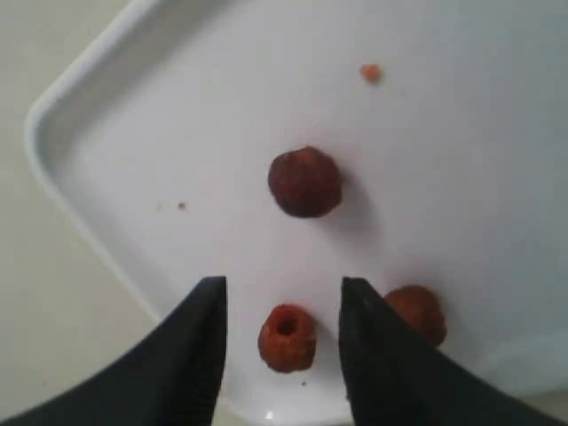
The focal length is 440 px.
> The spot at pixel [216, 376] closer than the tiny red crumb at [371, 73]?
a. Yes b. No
a.
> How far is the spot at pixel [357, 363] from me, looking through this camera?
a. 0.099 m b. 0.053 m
a.
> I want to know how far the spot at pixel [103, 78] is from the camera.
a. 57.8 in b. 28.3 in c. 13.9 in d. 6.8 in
d.
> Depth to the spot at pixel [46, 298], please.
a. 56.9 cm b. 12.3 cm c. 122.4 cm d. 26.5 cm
d.
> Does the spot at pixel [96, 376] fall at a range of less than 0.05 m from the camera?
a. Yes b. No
b.
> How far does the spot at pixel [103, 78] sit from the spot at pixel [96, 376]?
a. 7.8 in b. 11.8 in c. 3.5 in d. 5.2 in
d.
